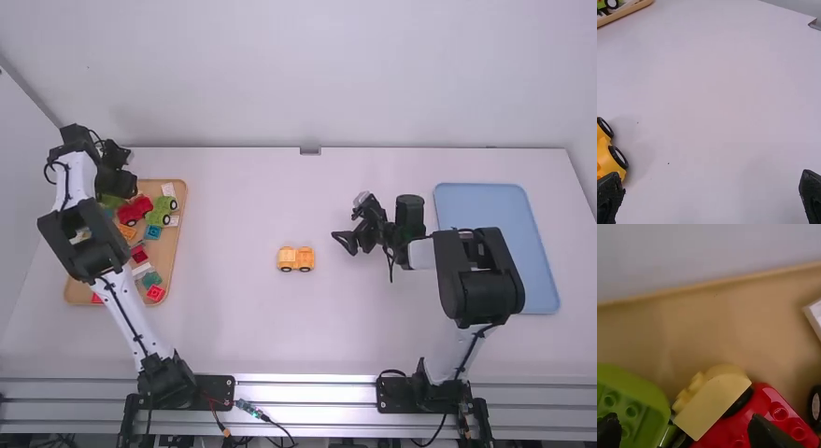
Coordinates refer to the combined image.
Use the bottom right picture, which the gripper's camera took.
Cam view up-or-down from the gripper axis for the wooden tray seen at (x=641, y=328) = up
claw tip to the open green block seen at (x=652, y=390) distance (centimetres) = 4.0
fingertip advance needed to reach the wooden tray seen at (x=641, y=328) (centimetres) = 6.9
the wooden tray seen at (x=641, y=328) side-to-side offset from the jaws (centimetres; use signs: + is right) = -3.0
